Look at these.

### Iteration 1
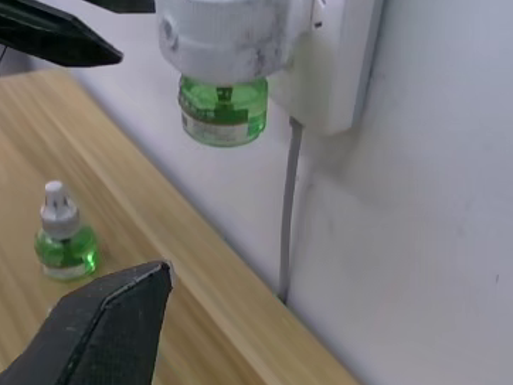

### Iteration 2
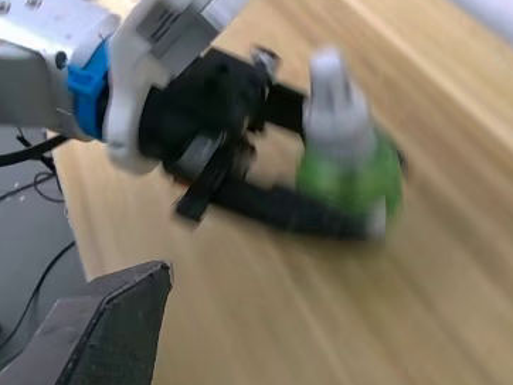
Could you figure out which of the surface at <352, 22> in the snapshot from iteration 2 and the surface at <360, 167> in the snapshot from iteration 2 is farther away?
The surface at <352, 22> in the snapshot from iteration 2

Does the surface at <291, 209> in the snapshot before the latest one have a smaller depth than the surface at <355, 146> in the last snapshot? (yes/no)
No

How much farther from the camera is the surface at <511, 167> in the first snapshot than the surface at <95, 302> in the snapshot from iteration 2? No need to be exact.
0.17 m

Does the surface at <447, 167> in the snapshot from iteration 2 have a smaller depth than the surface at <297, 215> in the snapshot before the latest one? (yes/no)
Yes

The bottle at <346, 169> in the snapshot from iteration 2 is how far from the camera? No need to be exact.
Roughly 0.25 m

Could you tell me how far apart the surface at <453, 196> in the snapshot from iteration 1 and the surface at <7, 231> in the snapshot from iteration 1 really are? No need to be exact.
Roughly 0.36 m

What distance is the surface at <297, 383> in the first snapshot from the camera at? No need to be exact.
Roughly 0.37 m

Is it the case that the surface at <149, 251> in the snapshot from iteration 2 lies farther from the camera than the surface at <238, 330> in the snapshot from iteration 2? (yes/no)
Yes

